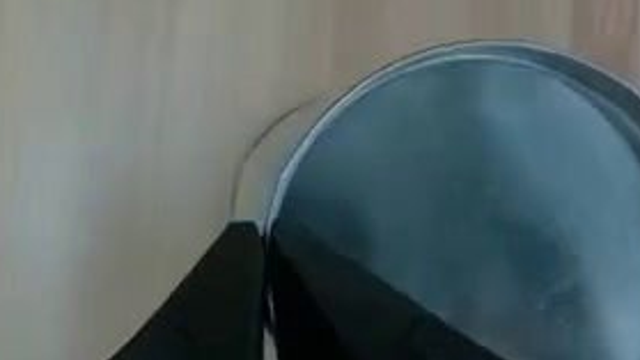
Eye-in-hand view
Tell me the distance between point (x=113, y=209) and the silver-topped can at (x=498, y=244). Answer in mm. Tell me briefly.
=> Taking depth into account, point (x=113, y=209) and the silver-topped can at (x=498, y=244) are 113 mm apart.
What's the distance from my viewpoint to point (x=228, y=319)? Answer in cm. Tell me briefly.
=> Point (x=228, y=319) has a depth from the camera of 7.3 cm.
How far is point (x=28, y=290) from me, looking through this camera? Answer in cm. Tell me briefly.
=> The camera sees point (x=28, y=290) at a depth of 20.5 cm.
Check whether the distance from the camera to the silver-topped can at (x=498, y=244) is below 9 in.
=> Yes
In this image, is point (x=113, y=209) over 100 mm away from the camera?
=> Yes
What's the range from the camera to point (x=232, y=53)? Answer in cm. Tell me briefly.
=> Seen from the camera, point (x=232, y=53) lies at a depth of 20.8 cm.
